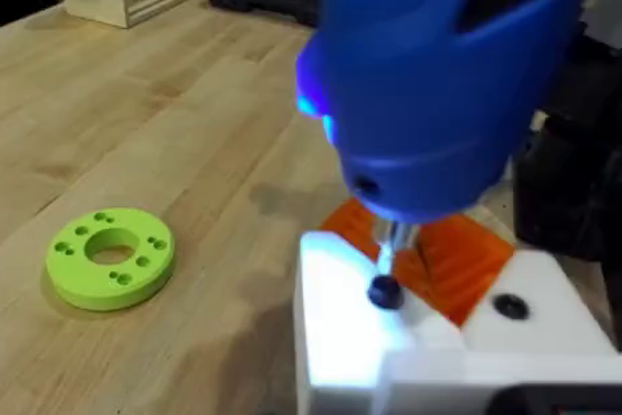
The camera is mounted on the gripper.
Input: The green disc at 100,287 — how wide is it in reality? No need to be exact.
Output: About 9 centimetres
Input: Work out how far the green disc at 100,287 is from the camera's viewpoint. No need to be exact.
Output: About 32 centimetres
